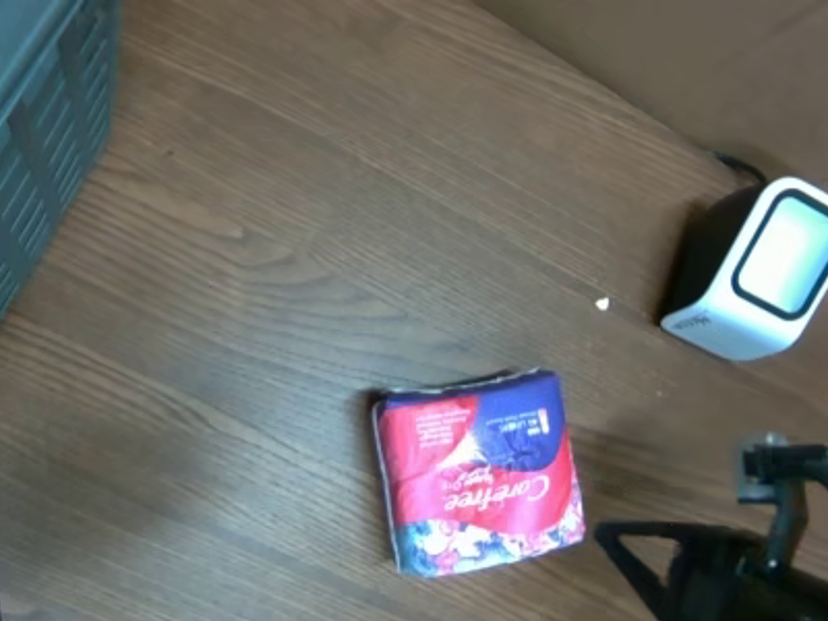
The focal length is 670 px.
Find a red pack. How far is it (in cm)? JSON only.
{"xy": [481, 487], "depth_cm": 44.4}
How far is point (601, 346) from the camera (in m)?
0.54
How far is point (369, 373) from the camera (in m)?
0.49
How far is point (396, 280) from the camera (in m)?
0.50
